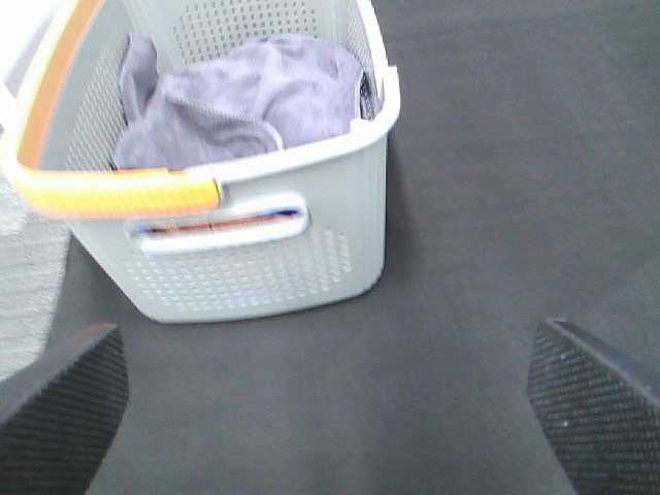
How far from the camera would you say the towel at column 242, row 98 is (inches)? A rough figure will do. Leave out the unit.
21
Compute the norm of the vector from the orange bar at column 119, row 190 to the towel at column 242, row 98. (Unit: inches) A rough figure will do. Leave out the unit.
10
the depth at point column 466, row 163 (inches)? A rough figure will do. Leave out the unit.
22
Depth reading at point column 589, row 238 (inches)? A rough figure will do. Leave out the unit.
19
Find the depth of point column 509, row 33. (Unit: inches) A rough figure will do. Leave out the unit.
27
What depth would a depth sensor at the camera report for the orange bar at column 119, row 190 (inches)? A rough figure will do. Leave out the unit.
12
In the actual world, point column 589, row 238 is how far from point column 466, row 163 (inches)? A rough figure will do. Leave out the unit.
6
ok so point column 18, row 447 and point column 213, row 171, which one is further away from the camera in this shot
point column 213, row 171
